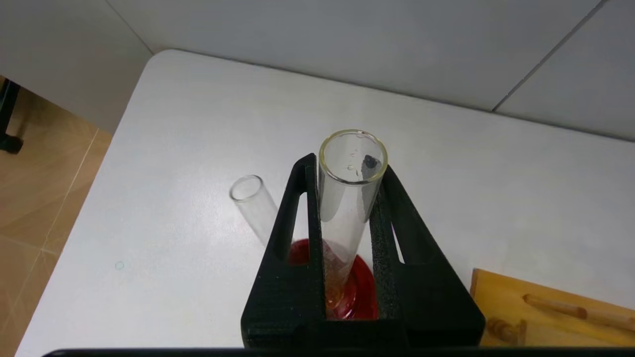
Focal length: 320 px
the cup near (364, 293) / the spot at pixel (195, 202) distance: 204mm.
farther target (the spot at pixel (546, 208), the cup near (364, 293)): The spot at pixel (546, 208).
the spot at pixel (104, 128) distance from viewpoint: 868mm.
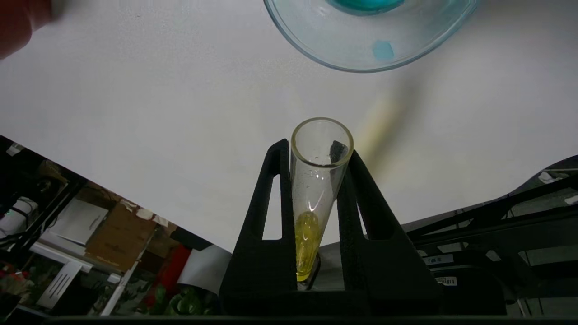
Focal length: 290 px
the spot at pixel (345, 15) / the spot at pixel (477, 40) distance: 73mm.
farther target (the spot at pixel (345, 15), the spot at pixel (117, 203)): The spot at pixel (117, 203).
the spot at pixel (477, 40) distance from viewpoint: 158mm.
